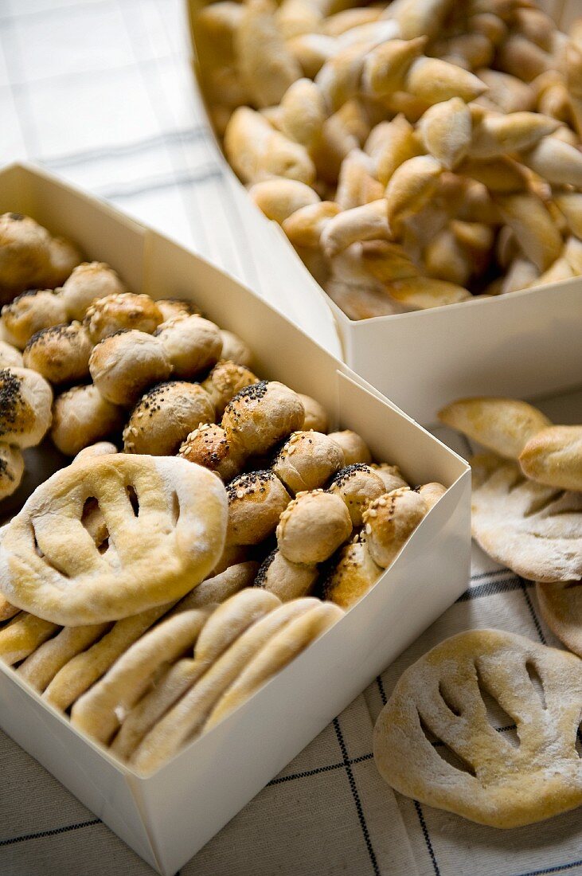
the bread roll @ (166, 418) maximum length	2.4 inches.
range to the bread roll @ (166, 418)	31.9 inches.
